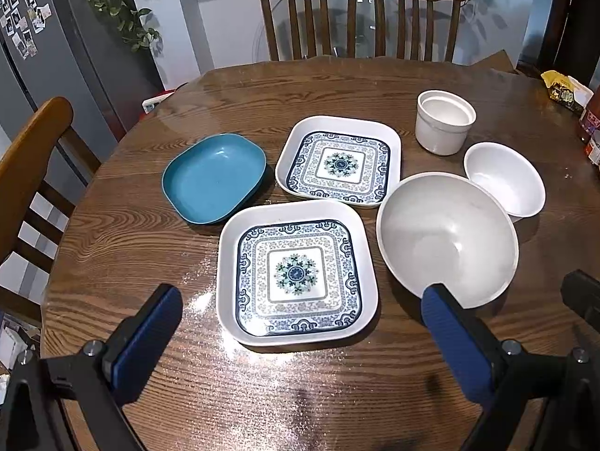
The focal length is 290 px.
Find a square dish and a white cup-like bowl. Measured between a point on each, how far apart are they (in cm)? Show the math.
Square dish: at (295, 273), depth: about 26.8 cm
White cup-like bowl: at (437, 106), depth: about 35.4 cm
Difference in the image plane: about 28.1 cm
Depth difference = 35.4 - 26.8 = 8.6 cm
Distance = sqrt(difference in the image plane^2 + depth difference^2) = sqrt(28.1^2 + 8.6^2) = 29.4 cm
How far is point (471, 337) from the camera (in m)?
0.07
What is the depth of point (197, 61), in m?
1.17
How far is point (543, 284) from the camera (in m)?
0.23
